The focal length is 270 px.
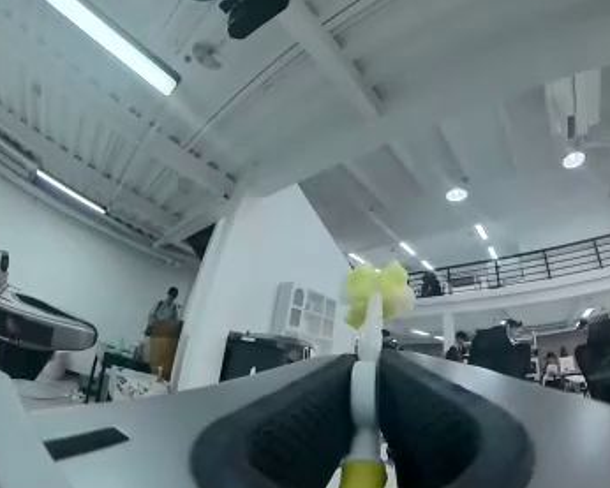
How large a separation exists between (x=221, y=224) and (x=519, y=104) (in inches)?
208.26

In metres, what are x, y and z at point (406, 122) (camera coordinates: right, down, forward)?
(0.618, -0.778, 1.504)

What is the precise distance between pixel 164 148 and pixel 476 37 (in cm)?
278.7

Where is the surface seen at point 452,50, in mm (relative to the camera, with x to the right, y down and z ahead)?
(820, -1167, 1190)

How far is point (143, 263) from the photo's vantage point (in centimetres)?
486.1

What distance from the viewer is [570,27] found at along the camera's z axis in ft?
2.417

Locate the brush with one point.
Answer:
(371, 293)

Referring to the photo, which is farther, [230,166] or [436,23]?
[230,166]

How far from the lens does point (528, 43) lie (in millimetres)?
934

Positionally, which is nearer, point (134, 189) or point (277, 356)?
point (277, 356)

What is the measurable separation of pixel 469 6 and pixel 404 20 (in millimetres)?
377

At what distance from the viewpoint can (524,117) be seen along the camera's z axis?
11.725 feet

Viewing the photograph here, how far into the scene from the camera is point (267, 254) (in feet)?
12.164

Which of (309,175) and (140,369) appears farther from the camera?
(140,369)

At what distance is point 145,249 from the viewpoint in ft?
15.678

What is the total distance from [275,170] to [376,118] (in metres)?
1.059

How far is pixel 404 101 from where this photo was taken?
148.8 centimetres

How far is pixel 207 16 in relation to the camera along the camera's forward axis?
1.366 m
